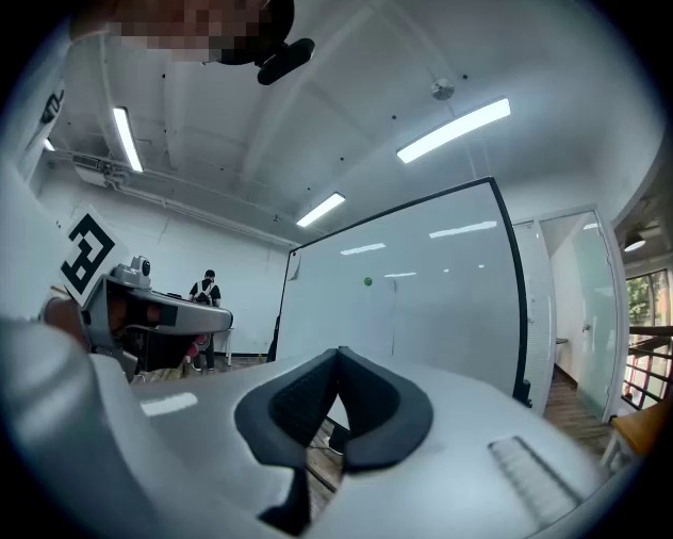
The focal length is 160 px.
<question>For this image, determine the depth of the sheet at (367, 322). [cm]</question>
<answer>Maybe 55.4 cm.</answer>
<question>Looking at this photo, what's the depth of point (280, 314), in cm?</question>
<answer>Maybe 104.1 cm.</answer>
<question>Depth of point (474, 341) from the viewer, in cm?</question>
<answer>Somewhere near 30.8 cm.</answer>
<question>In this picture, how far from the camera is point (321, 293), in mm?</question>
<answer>782 mm.</answer>
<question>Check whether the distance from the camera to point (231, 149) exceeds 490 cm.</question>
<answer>no</answer>
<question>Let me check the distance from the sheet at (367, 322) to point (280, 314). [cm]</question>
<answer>I'd say 70.2 cm.</answer>
